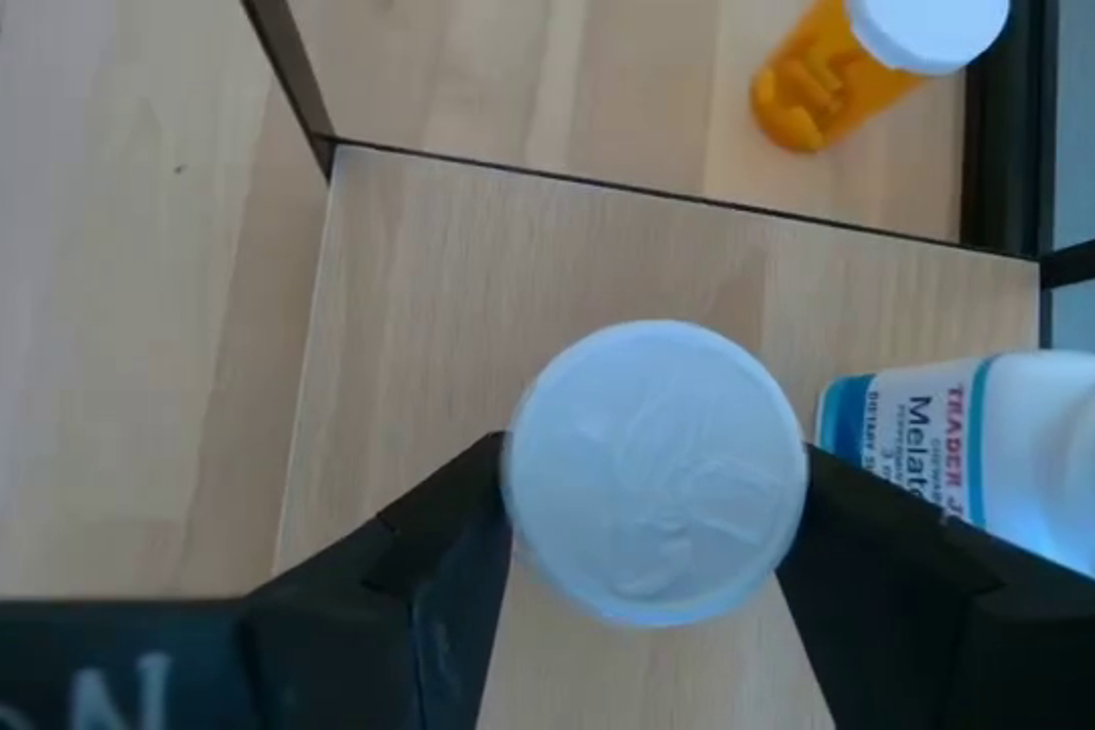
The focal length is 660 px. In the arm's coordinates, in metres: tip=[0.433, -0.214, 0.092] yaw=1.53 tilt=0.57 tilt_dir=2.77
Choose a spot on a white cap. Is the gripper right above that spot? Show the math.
White cap: pixel (655, 497)
Spot straight below the gripper: (630, 476)
Gap right in the picture: about -0.004 m
Gap up in the picture: about -0.003 m
Picture right, in the arm's axes = (cos(yaw), sin(yaw)) = (cos(1.53), sin(1.53)) = (0.041, 0.999)
Picture up, in the arm's axes = (-sin(yaw), cos(yaw)) = (-0.999, 0.041)
Move = gap right * picture right + gap up * picture up = -0.004 * (0.041, 0.999) + (-0.003) * (-0.999, 0.041) = (0.003, -0.004) m
New position = tip + move = (0.433, -0.214) + (0.003, -0.004) = (0.436, -0.218) m
Length of the move = sqrt(0.003^2 + (-0.004)^2) = 0.005 m
Lined up (within 0.02 m)? 0.005 < 0.02, so yes
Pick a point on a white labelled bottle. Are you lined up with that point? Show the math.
White labelled bottle: pixel (1018, 457)
Spot straight below the gripper: (630, 476)
Gap right in the picture: about 0.061 m
Gap up in the picture: about 0.003 m
Picture right, in the arm's axes = (cos(yaw), sin(yaw)) = (cos(1.53), sin(1.53)) = (0.041, 0.999)
Picture up, in the arm's axes = (-sin(yaw), cos(yaw)) = (-0.999, 0.041)
Move = gap right * picture right + gap up * picture up = 0.061 * (0.041, 0.999) + 0.003 * (-0.999, 0.041) = (0.000, 0.061) m
New position = tip + move = (0.433, -0.214) + (0.000, 0.061) = (0.433, -0.153) m
Length of the move = sqrt(0.000^2 + 0.061^2) = 0.061 m
Lined up (within 0.02 m)? 0.061 >= 0.02, so no
